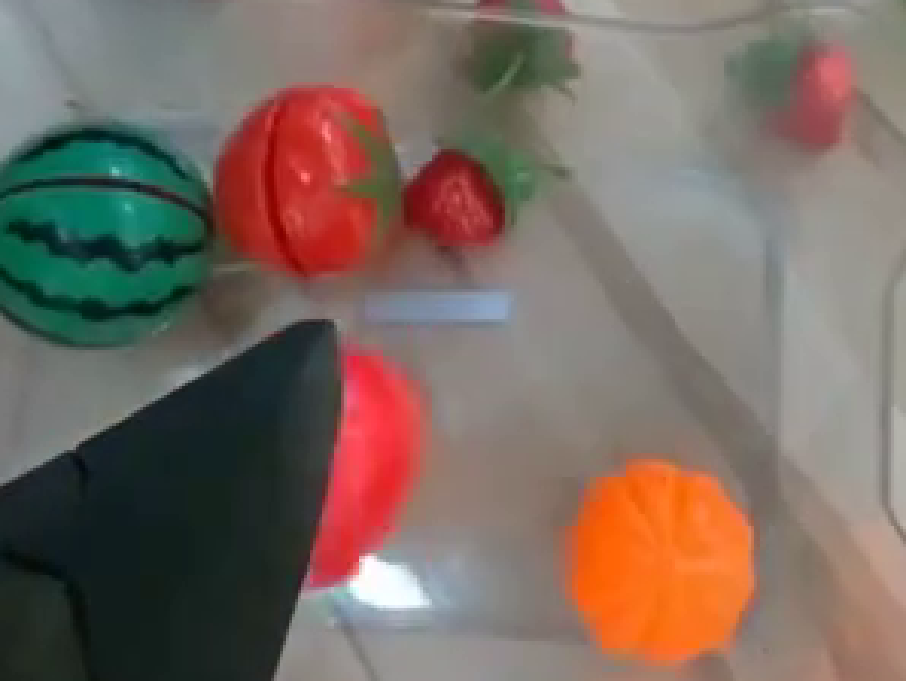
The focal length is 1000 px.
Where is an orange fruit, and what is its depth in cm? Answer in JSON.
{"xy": [664, 557], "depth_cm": 25.6}
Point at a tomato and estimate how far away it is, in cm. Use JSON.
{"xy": [305, 174], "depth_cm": 26.3}
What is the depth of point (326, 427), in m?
0.099
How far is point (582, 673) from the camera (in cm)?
28.4
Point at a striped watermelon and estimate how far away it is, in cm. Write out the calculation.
Location: (86, 229)
Endpoints: (9, 319), (172, 155)
Size in pixels = sqrt((172 - 9)**2 + (319 - 155)**2) = 231 px
True size ~ 5.8 cm
Depth = focal length * true size / size in pixels = 1000 * 5.8 / 231 = 25.1 cm
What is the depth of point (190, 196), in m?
0.266
